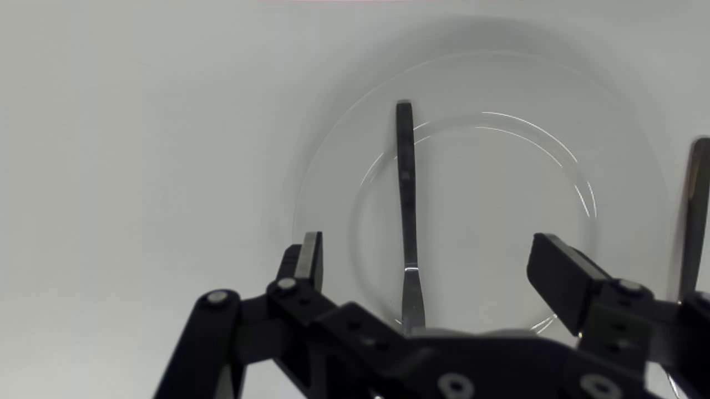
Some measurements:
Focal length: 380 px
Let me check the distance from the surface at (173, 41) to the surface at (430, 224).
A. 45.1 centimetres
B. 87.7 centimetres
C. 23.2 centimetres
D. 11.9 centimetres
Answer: C
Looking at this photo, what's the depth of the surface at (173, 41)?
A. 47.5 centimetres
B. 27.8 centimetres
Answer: B
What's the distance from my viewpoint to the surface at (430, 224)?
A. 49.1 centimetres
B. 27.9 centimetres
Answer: B
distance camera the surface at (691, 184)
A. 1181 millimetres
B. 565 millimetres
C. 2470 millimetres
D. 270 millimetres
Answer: D
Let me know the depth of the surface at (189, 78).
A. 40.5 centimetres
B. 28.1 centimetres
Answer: B
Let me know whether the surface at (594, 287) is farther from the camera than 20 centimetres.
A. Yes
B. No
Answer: B
